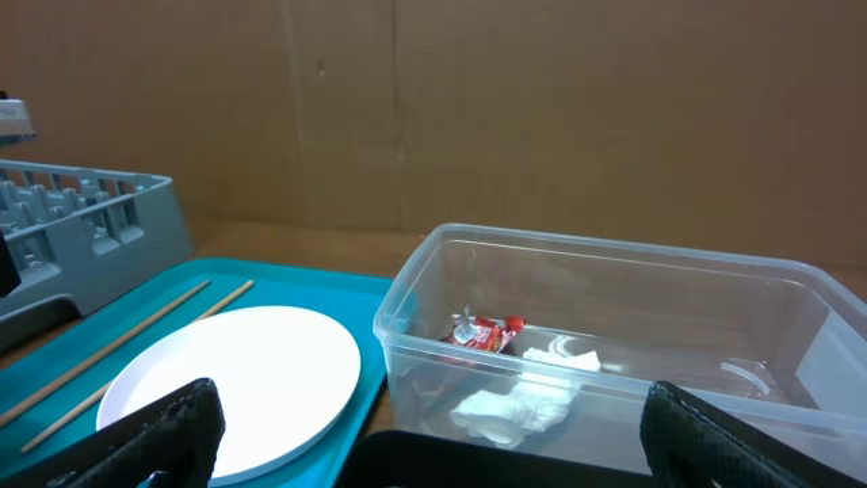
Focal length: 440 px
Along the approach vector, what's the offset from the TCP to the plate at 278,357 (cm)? Projected onto the approach axis, the distance from the fingertips to the plate at 278,357 comes to 23.0 cm.
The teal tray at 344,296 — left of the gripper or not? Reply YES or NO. YES
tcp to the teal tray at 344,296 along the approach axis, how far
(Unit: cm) The forward distance from the fingertips along the tool axis to the teal tray at 344,296 is 34.0 cm.
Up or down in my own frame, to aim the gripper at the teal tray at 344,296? For pointing at the teal tray at 344,296, the required vertical shift in the tool frame is down.
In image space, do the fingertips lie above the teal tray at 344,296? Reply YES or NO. NO.
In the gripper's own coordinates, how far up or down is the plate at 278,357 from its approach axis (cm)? The up/down offset of the plate at 278,357 from the tool axis, in the gripper's own frame, is 17.6 cm down.
